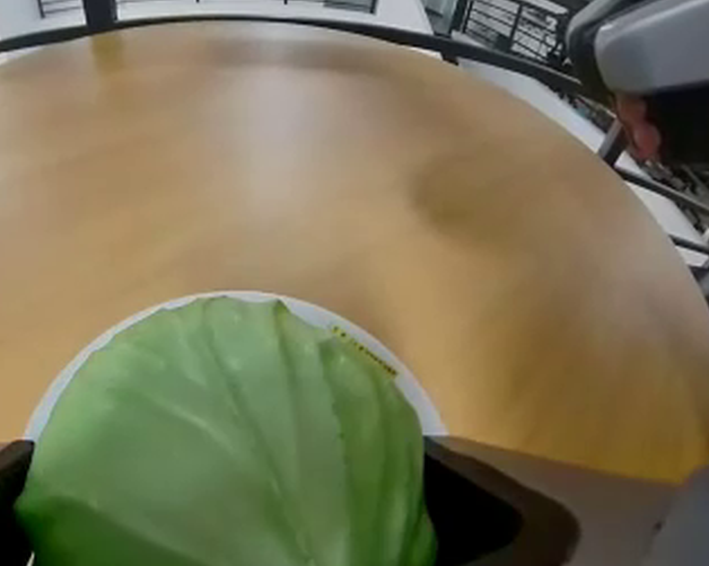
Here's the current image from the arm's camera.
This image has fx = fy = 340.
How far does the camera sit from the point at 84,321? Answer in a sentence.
Looking through the camera, the point at 84,321 is about 11.5 centimetres away.
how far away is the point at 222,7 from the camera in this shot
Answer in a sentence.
Seen from the camera, the point at 222,7 lies at a depth of 393.6 centimetres.
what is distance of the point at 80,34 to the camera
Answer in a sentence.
The distance from the camera to the point at 80,34 is 42.6 centimetres.
